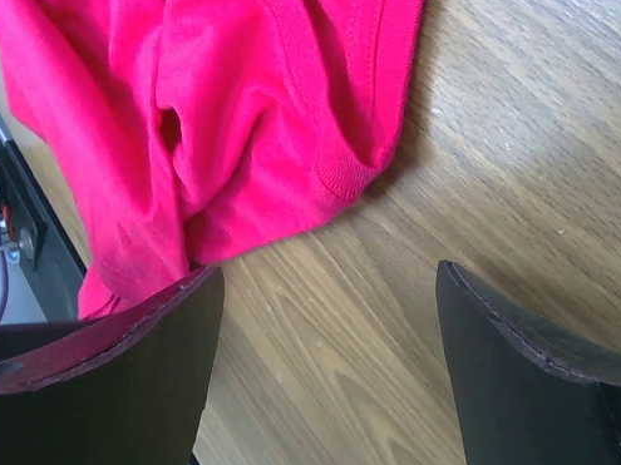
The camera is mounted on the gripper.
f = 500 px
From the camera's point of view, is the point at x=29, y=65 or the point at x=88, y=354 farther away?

The point at x=29, y=65.

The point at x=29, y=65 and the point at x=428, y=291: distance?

9.4 inches.

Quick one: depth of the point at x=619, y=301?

5.0 inches.

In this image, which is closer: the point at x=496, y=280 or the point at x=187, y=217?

The point at x=496, y=280.

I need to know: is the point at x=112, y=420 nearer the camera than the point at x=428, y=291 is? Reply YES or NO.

YES.

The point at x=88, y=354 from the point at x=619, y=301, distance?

5.0 inches.

